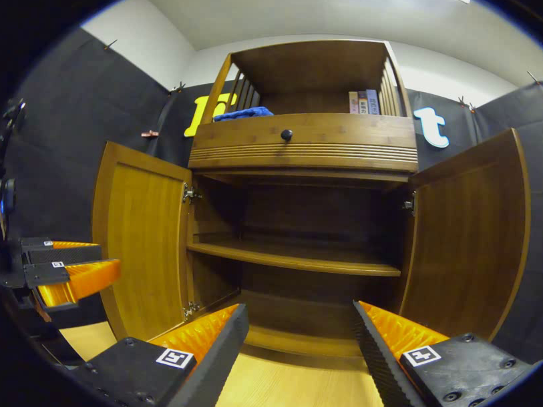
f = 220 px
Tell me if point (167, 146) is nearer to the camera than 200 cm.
Yes
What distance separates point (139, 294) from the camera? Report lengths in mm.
I'd say 380 mm.
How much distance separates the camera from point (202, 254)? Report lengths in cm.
Estimated at 61.1 cm.
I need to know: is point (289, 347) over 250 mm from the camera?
Yes
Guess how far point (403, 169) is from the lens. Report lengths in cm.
About 36.9 cm from the camera.
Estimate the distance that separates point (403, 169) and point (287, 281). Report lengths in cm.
Best guess: 65.5 cm.
